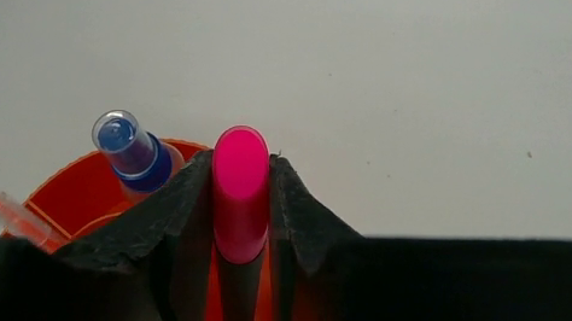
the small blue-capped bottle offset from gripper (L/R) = Left by 4.0 centimeters.
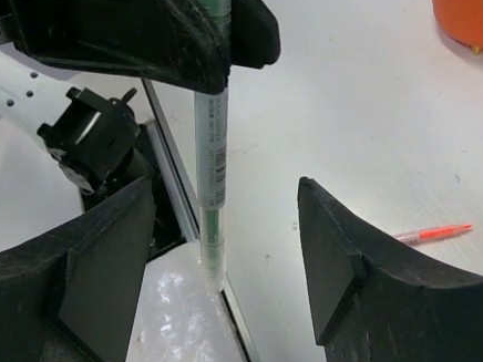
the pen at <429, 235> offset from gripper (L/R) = Right by 17.0 centimeters.
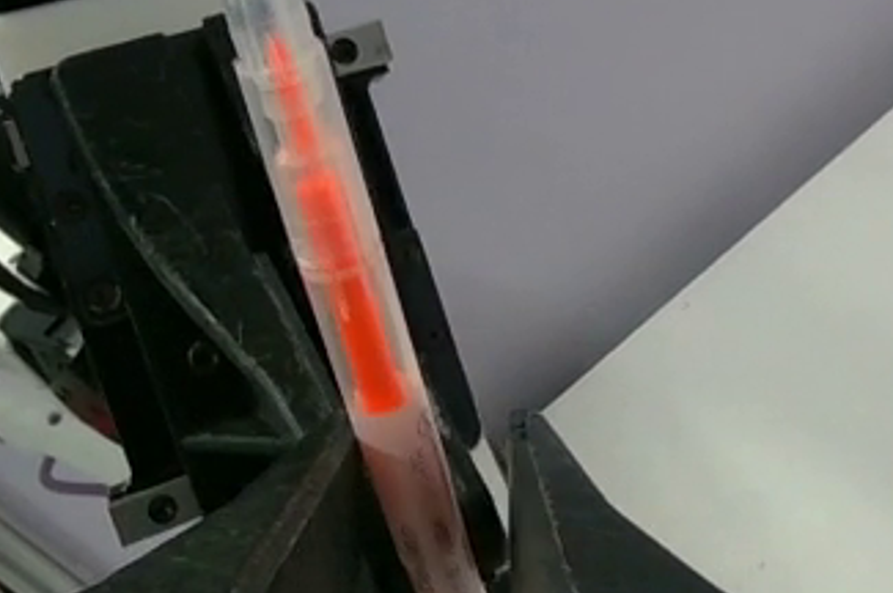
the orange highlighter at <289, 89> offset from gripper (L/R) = Left by 1.3 centimeters.
